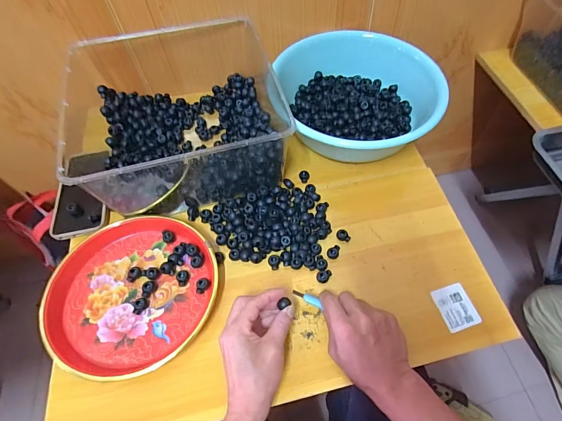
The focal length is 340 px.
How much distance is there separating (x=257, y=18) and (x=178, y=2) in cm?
12.4

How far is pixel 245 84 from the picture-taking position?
24.73 inches

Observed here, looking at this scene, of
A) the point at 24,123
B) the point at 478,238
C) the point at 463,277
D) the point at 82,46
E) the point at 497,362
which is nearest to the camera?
the point at 463,277

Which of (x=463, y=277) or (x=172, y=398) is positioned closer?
(x=172, y=398)

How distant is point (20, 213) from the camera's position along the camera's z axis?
79.4cm

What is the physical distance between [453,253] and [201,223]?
0.383 m

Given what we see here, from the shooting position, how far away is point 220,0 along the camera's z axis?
54.7 centimetres

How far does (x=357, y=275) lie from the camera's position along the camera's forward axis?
488 mm

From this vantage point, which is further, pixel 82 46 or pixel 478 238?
pixel 478 238

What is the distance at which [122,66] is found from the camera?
2.041 ft

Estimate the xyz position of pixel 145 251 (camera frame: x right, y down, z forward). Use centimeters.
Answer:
(-19.7, 6.1, 52.2)

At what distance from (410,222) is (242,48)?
0.420 meters

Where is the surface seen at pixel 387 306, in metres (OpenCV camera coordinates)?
(0.150, 0.134, 0.464)

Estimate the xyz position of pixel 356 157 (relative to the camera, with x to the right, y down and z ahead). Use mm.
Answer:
(130, -90, 573)

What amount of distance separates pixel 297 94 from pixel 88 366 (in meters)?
0.530

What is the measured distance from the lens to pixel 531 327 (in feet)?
2.474

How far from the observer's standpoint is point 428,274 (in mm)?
479

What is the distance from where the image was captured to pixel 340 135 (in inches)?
23.01

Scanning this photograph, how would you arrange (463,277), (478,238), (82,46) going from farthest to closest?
1. (478,238)
2. (82,46)
3. (463,277)

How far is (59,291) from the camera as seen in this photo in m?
0.486

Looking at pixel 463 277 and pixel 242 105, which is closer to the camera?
pixel 463 277

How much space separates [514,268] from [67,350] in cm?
112.2

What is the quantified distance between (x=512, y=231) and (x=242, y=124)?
0.900 meters
